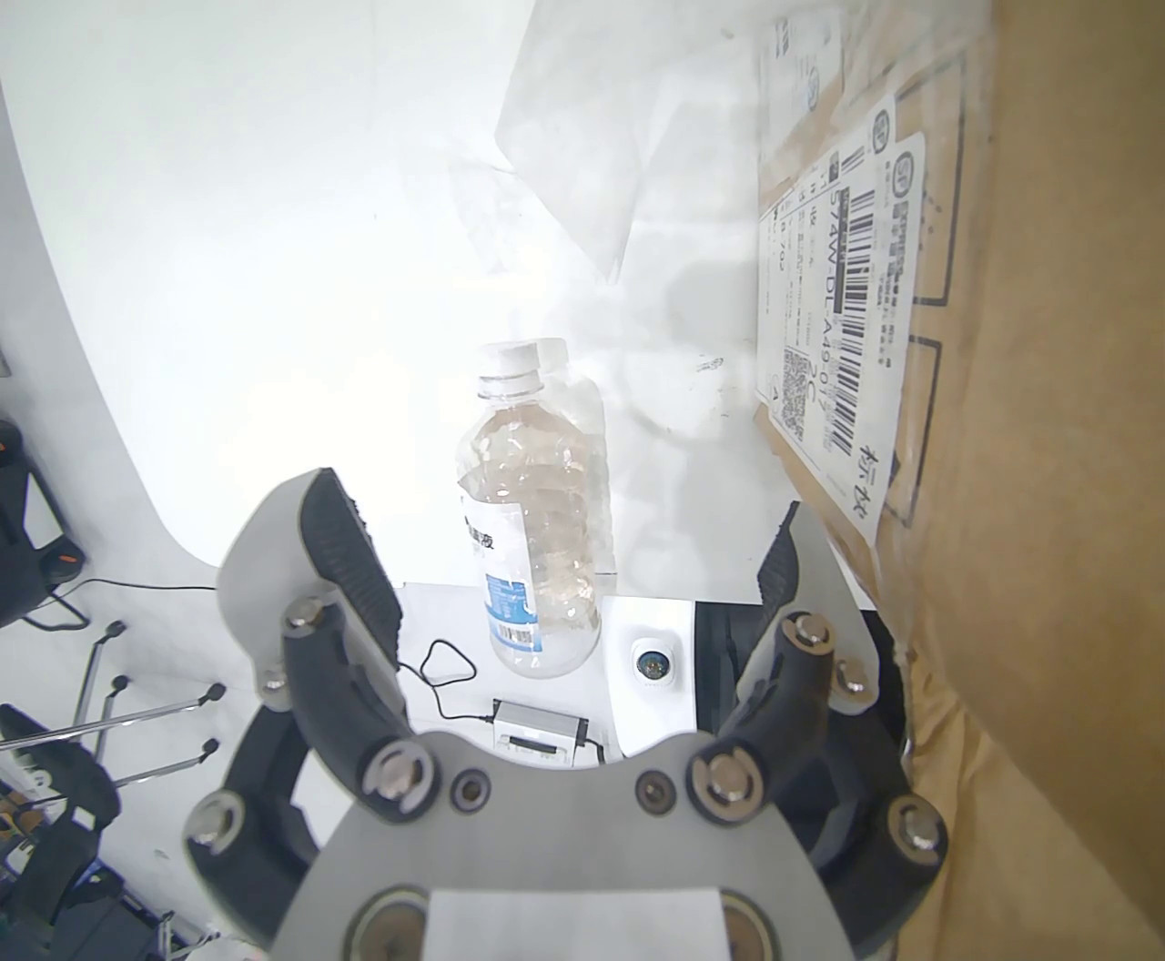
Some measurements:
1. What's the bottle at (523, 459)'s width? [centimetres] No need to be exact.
6
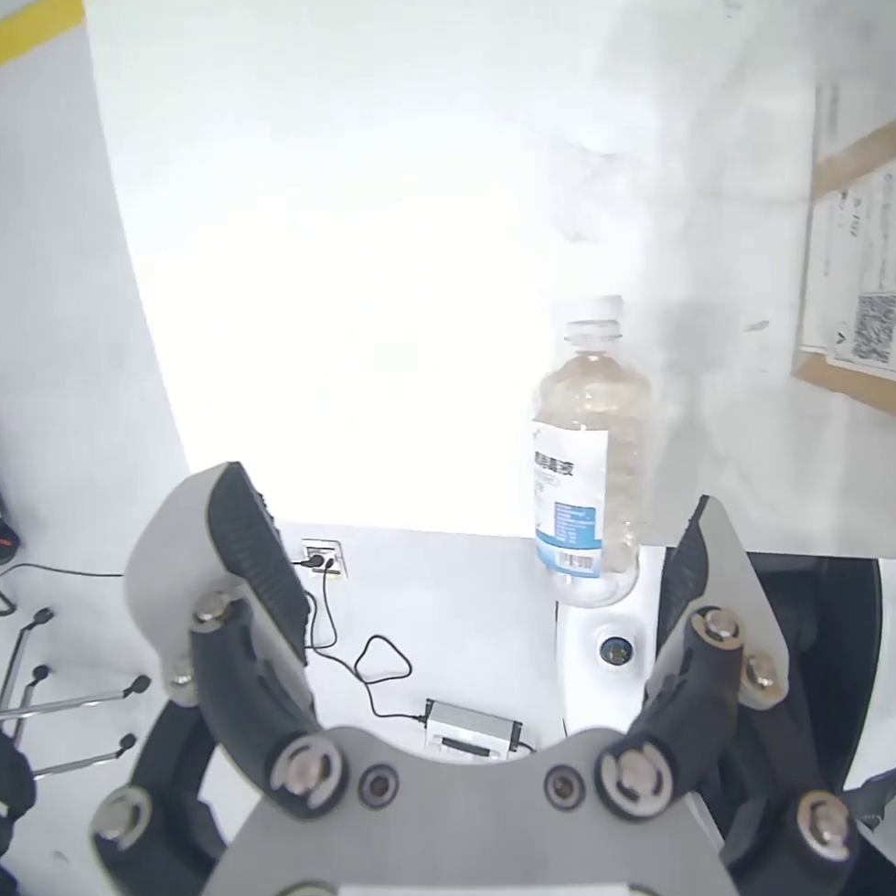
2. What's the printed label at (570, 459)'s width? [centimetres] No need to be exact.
4
